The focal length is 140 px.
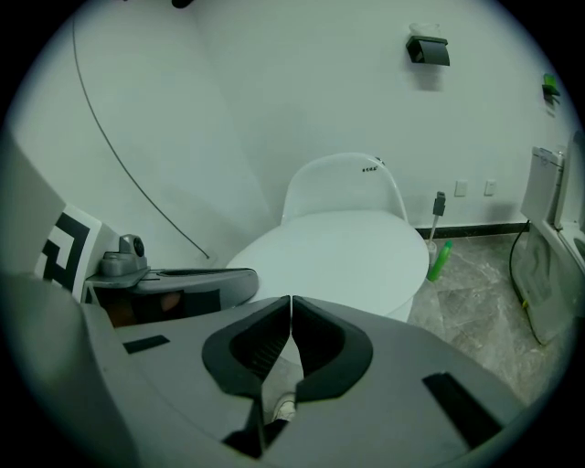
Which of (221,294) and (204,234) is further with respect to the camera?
(204,234)

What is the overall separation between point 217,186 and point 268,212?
1.440ft

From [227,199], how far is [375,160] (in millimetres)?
713

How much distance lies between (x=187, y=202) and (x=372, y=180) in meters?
0.73

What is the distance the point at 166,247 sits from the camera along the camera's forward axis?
43.6 cm

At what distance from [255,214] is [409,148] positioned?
0.97 metres

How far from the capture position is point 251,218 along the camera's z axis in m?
0.88

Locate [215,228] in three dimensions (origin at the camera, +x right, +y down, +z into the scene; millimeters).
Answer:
(-392, -15, 646)

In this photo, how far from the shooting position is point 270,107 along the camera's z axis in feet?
2.00

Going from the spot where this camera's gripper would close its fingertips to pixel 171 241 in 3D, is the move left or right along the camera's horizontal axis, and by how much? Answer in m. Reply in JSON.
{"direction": "left", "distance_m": 0.486}

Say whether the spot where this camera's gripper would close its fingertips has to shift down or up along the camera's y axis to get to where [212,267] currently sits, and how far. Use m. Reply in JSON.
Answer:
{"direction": "down", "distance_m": 0.126}

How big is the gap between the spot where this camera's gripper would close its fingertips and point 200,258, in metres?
0.63

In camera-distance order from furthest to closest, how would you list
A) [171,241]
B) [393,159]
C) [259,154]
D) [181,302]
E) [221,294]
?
[259,154]
[393,159]
[171,241]
[221,294]
[181,302]

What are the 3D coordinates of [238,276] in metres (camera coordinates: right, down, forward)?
(-0.048, 0.040, 0.113)

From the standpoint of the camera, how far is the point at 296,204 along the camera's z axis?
1.696 feet

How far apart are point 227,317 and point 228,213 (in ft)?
2.42

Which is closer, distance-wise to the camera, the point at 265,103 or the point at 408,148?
the point at 408,148

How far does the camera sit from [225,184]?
701 mm

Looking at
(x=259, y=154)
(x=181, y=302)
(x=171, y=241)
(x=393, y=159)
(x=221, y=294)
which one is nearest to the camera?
(x=181, y=302)

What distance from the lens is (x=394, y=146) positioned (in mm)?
532

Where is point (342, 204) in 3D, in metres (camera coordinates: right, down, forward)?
(0.170, -0.093, 0.459)

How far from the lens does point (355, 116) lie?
1.707 ft

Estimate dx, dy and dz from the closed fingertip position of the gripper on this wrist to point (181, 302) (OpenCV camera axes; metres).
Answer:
(-0.066, -0.006, -0.036)

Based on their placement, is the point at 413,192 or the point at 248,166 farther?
the point at 248,166

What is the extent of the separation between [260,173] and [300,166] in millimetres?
289

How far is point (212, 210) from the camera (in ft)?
2.08

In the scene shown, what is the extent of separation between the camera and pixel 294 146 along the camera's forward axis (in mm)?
713
